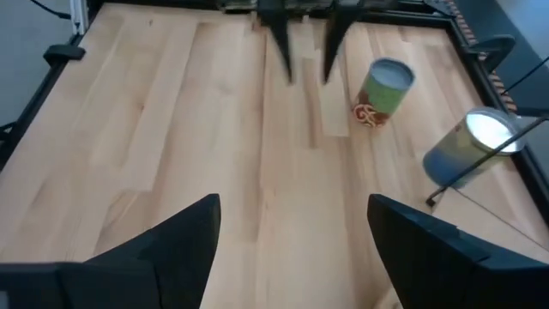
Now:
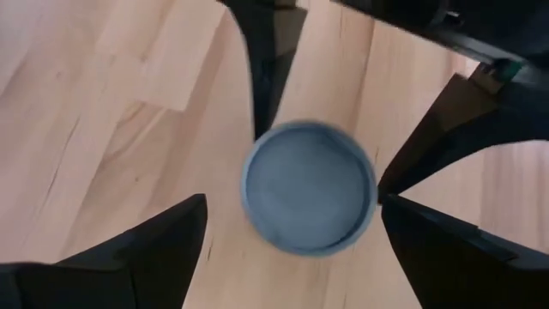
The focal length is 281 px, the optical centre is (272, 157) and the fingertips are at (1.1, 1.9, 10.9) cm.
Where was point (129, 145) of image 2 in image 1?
[118, 219]
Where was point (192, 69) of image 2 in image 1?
[153, 164]
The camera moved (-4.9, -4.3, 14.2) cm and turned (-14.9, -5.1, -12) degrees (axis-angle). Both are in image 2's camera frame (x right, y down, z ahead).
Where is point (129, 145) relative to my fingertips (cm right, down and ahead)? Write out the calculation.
Match in image 1: (118, 219)
Lens distortion: small, but the parallax is too slight for a reliable depth
Depth ~ 21.1 cm
Right of the camera = (x - centre x) * depth / focal length = (129 - 272) * 21.1 / 281 = -10.7 cm
Down from the camera = (y - centre y) * depth / focal length = (145 - 157) * 21.1 / 281 = -0.9 cm
Offset = (right, down, depth) - fingertips = (-10.7, -0.9, 21.1) - (1.1, 1.9, 10.9) = (-11.8, -2.8, 10.2) cm
Would closing now pinch that exact spot? no
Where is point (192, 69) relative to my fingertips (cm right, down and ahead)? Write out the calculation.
Match in image 1: (153, 164)
Lens distortion: small
With the camera's turn undone = (153, 164) rotated by (14.9, 5.1, 12) degrees = (186, 68)
Shift in x = 186 - 192 = -6 px, too small to triangulate
Depth ~ 23.3 cm
Right of the camera = (x - centre x) * depth / focal length = (192 - 272) * 23.3 / 281 = -6.6 cm
Down from the camera = (y - centre y) * depth / focal length = (69 - 157) * 23.3 / 281 = -7.3 cm
Offset = (right, down, depth) - fingertips = (-6.6, -7.3, 23.3) - (1.1, 1.9, 10.9) = (-7.7, -9.2, 12.4) cm
Would closing now pinch that exact spot? no
